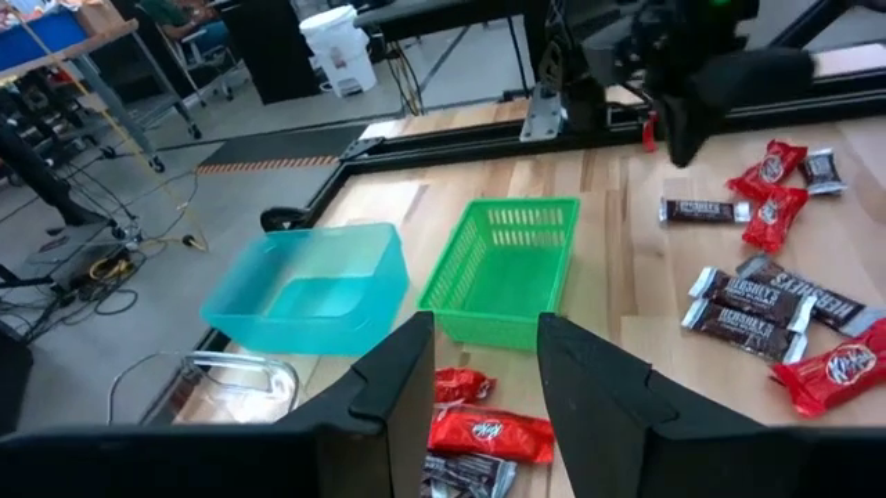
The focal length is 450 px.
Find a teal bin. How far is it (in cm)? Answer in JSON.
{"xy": [306, 298], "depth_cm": 51.0}
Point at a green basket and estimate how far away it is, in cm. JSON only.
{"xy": [496, 281], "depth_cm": 44.3}
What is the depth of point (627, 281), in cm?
40.0
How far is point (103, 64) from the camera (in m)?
3.615
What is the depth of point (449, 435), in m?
0.317
